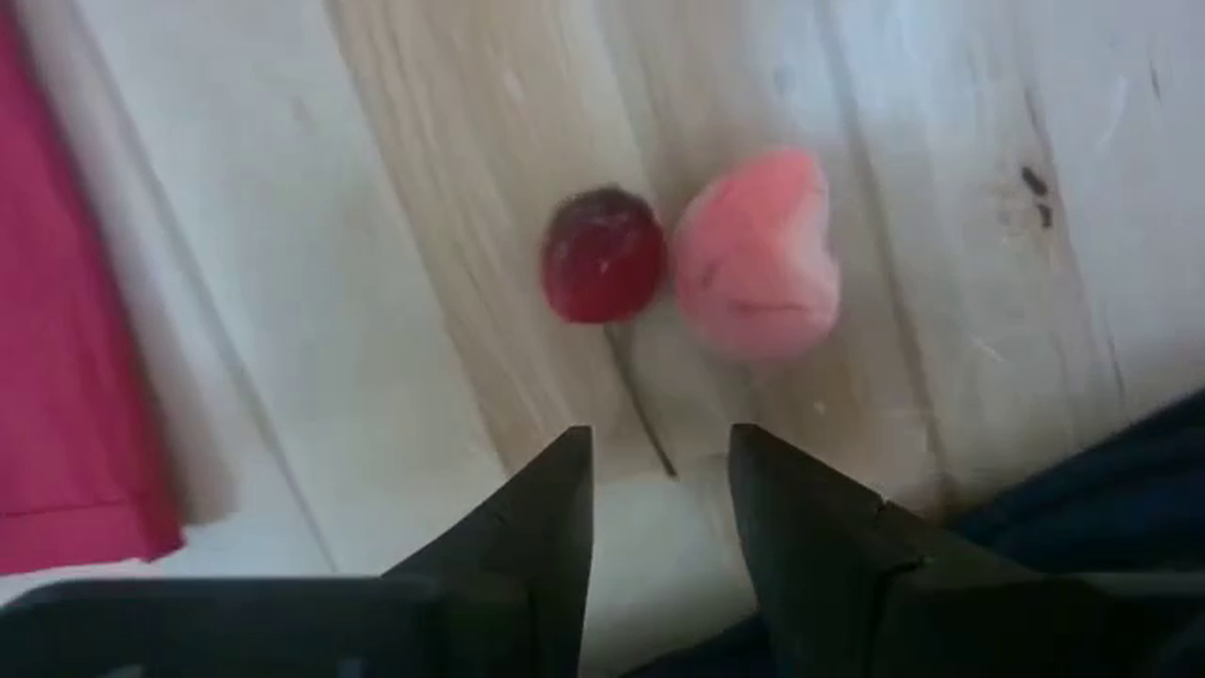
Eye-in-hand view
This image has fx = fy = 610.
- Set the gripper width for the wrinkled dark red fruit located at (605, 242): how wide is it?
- 2.0 centimetres.
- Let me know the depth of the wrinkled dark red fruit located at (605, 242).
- 9.7 centimetres.
